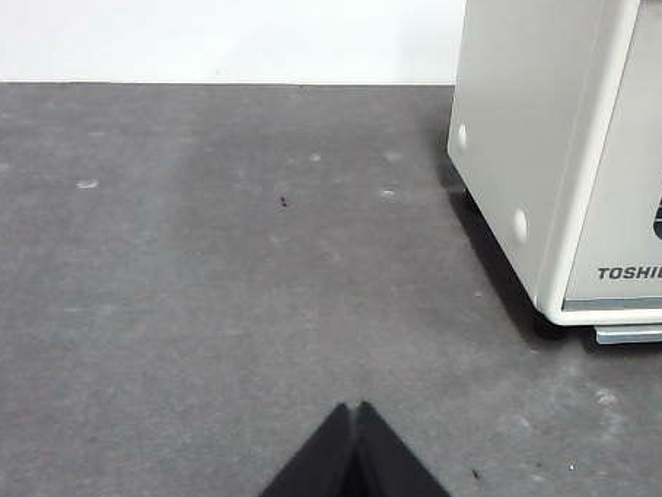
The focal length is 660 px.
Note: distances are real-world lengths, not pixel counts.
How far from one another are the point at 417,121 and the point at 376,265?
0.271 m

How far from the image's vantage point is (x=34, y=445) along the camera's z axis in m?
0.283

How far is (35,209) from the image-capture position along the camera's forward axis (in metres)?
0.466

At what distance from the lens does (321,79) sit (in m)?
0.736

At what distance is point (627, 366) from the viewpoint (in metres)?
0.332

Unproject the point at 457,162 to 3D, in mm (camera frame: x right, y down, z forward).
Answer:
(89, -61, 466)

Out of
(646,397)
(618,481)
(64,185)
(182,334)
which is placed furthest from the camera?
(64,185)

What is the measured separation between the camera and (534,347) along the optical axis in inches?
13.55

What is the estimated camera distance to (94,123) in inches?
24.20

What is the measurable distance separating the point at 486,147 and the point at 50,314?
265mm

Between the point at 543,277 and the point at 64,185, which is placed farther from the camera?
the point at 64,185

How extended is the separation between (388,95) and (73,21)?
0.328 meters

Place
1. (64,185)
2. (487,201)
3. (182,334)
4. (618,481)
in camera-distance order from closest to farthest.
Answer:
(618,481) → (182,334) → (487,201) → (64,185)

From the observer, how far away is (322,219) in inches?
18.33

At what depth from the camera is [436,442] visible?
0.939 ft

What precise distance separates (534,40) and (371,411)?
0.637 feet

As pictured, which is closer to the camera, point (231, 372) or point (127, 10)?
point (231, 372)

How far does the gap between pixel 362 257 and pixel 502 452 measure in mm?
170

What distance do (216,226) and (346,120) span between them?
9.31 inches

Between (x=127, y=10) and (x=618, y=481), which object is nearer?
(x=618, y=481)

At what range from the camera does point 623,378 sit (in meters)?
0.324

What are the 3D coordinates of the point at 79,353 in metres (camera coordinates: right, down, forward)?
(-0.125, 0.052, 0.335)

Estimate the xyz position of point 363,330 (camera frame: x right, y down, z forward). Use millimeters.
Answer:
(18, 44, 355)
